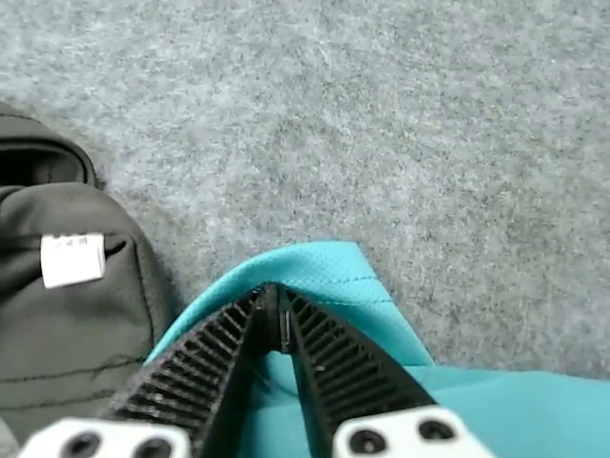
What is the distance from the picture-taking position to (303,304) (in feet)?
0.405

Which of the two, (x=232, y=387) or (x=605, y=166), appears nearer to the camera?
(x=232, y=387)

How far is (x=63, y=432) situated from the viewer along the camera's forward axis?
0.235ft

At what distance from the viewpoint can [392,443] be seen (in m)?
0.071

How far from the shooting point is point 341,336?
0.105m

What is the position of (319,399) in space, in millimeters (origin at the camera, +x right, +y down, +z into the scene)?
(5, 35, 86)

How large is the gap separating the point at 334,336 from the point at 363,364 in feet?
0.040

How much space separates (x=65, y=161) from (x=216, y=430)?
0.107 meters

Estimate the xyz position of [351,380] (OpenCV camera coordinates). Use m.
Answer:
(0.012, 0.033, 0.091)

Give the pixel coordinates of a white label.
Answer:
(71, 260)

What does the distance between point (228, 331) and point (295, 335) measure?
1.7cm

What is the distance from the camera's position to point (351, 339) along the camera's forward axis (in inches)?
4.10

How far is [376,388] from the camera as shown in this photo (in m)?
0.087

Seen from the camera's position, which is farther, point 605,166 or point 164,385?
point 605,166

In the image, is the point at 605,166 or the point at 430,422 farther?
the point at 605,166

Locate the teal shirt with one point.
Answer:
(329, 277)

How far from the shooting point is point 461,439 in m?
0.073

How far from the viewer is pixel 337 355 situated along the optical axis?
99mm
